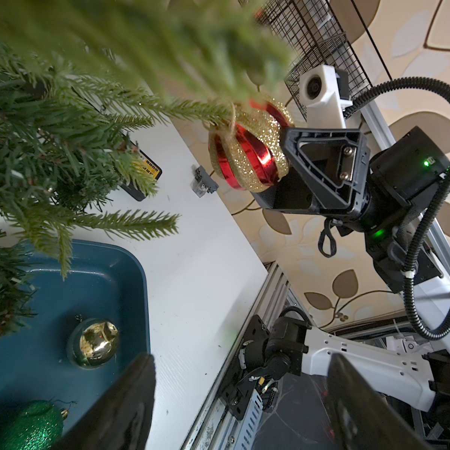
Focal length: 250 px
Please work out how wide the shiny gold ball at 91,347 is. approximately 5.6 cm
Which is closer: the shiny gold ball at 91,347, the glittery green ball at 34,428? the glittery green ball
